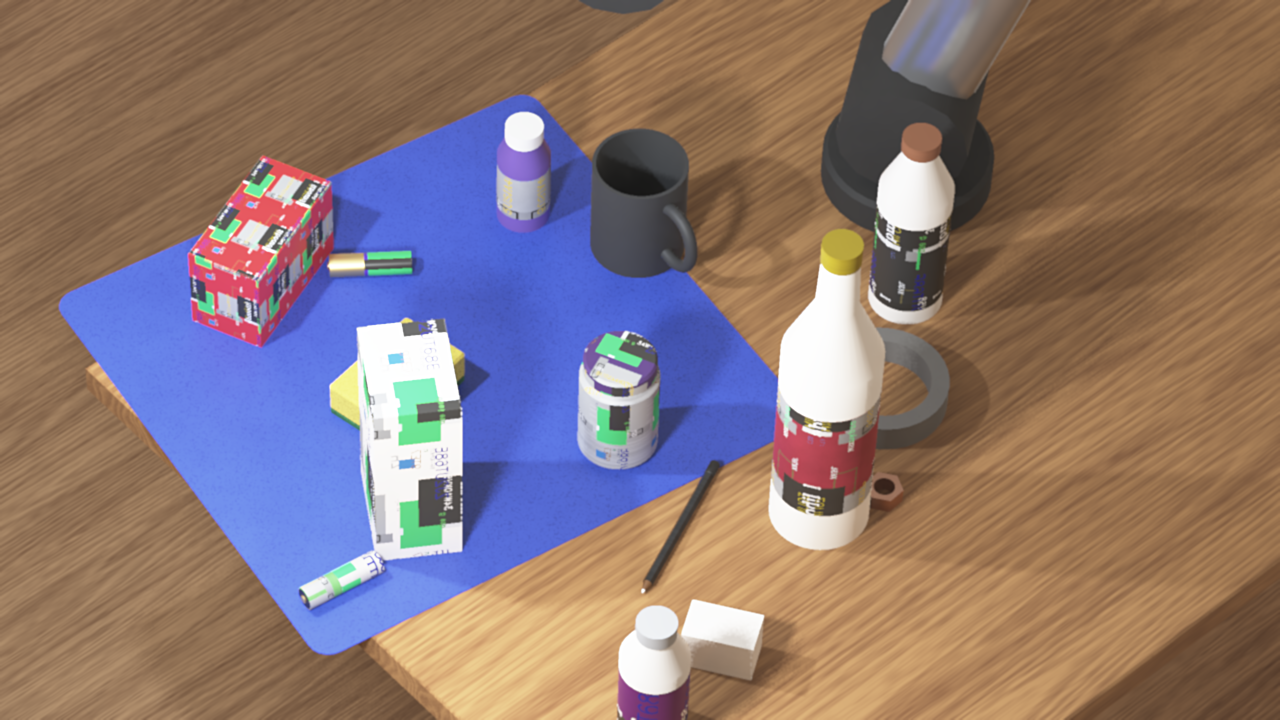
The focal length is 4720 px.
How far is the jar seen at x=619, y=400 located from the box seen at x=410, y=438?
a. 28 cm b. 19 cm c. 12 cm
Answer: b
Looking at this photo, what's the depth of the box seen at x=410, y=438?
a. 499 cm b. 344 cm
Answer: b
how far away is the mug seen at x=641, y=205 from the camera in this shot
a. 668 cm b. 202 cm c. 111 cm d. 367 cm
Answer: d
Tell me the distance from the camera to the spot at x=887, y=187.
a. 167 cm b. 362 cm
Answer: b
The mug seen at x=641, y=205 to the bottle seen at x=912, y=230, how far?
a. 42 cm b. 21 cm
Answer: b
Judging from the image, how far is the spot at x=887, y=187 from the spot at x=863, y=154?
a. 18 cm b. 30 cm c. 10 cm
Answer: c
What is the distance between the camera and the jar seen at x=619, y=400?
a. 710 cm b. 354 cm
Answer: b
